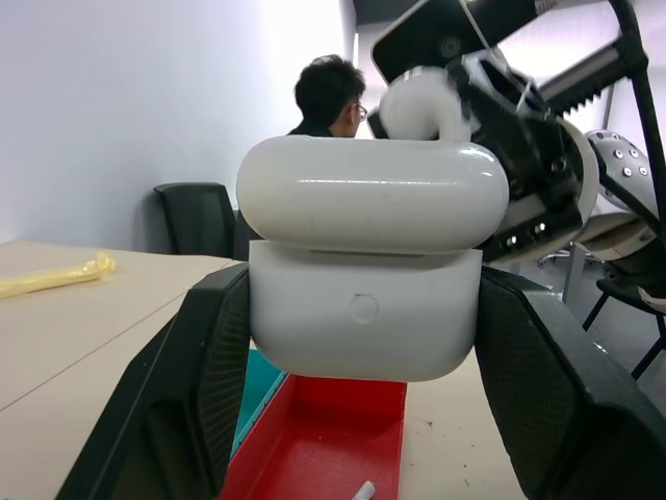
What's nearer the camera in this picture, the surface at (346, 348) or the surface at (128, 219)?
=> The surface at (346, 348) is closer to the camera.
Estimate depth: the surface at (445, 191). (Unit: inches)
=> 3 inches, roughly.
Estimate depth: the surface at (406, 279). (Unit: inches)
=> Roughly 3 inches.
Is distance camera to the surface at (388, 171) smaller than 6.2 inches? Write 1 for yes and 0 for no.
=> 1
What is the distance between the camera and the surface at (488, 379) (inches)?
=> I'd estimate 3 inches.
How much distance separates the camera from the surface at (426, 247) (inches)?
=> Somewhere near 3 inches.
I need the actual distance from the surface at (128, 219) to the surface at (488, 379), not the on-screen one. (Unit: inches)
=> I'd say 39 inches.
